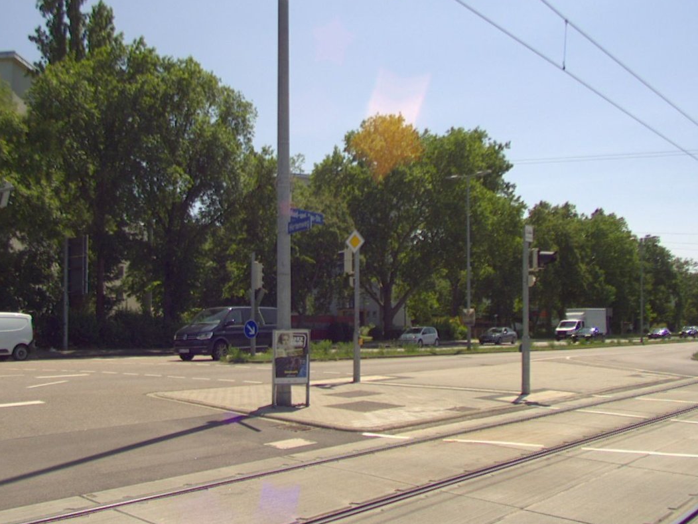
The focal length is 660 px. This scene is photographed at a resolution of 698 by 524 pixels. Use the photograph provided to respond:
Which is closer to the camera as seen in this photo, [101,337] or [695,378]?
[695,378]

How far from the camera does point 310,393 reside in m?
13.1

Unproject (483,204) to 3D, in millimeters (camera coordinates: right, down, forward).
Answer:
(10992, -4612, 57906)

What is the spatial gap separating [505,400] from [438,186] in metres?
44.5

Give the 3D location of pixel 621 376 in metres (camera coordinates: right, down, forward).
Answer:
(7.62, 3.20, 19.95)

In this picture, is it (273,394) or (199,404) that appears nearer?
(199,404)

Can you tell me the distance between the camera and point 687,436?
9643mm

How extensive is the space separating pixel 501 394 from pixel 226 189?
25.3 meters

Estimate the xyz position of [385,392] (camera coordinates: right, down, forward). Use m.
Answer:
(0.72, 2.62, 13.80)

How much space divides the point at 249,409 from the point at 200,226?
30020 millimetres

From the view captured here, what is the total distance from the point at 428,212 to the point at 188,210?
72.6 feet

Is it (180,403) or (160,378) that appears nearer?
(180,403)

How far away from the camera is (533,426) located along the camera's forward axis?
10139 millimetres

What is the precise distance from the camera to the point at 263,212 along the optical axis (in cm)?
3823

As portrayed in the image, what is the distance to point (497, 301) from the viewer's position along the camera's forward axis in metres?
76.4

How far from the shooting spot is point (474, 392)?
1443 centimetres

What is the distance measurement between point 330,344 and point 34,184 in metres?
31.6

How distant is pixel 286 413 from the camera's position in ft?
33.6

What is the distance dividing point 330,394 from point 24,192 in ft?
62.5

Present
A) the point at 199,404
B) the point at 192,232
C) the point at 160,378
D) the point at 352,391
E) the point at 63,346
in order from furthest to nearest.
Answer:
the point at 192,232
the point at 63,346
the point at 160,378
the point at 352,391
the point at 199,404

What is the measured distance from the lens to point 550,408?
41.1 feet

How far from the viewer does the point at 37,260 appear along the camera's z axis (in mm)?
32371

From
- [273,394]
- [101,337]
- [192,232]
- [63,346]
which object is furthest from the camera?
[192,232]
